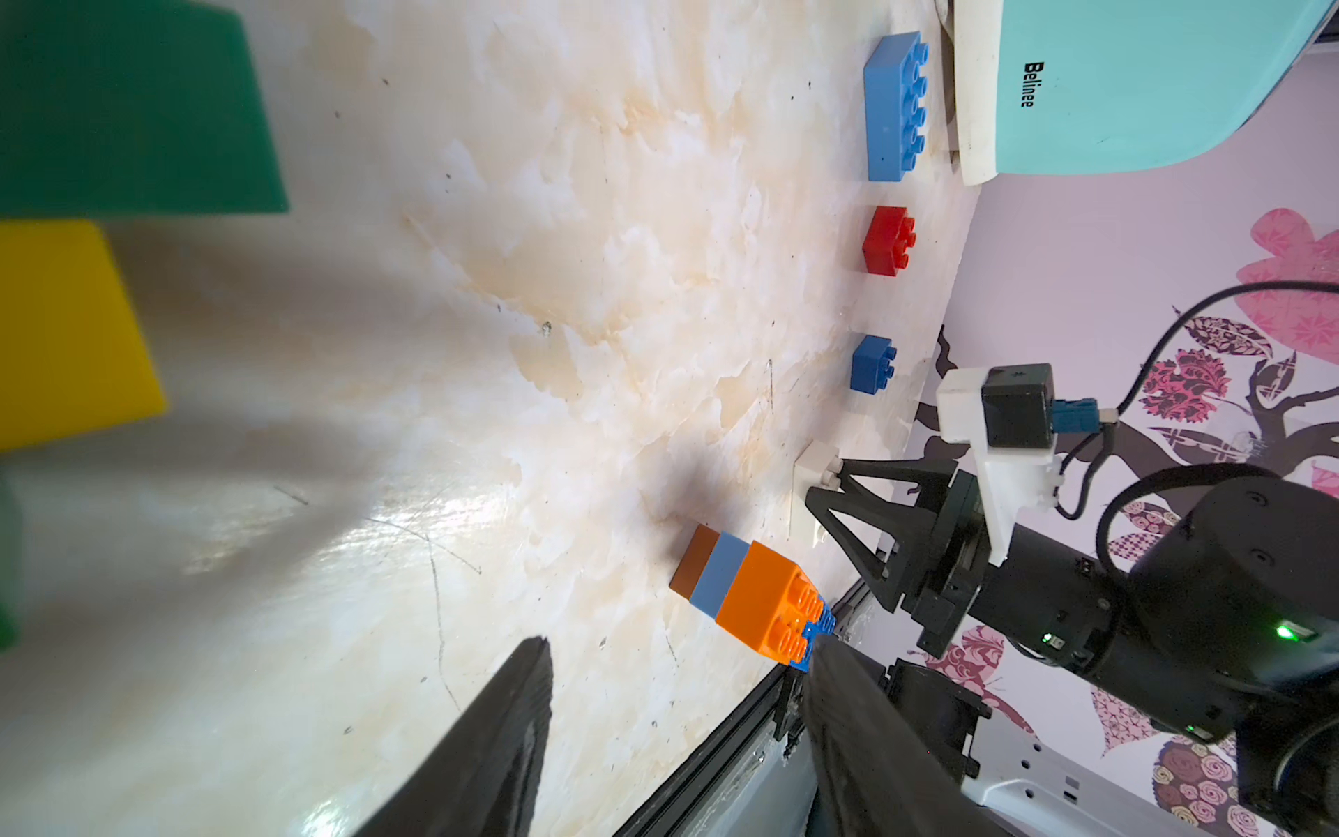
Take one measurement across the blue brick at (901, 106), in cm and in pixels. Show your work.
Actual size ≈ 3.1 cm
Endpoints: (865, 105), (923, 107)
Size in pixels = √((923 − 865)² + (107 − 105)²) = 58 px
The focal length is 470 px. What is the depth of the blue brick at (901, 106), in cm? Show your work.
Depth = focal length × actual size / size in pixels = 470 × 3.1 / 58 = 25.1 cm
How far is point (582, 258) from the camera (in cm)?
12.8
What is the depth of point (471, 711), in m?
0.073
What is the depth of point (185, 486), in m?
0.076
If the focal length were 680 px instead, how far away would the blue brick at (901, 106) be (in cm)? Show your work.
Depth = focal length × actual size / size in pixels = 680 × 3.1 / 58 = 36.3 cm
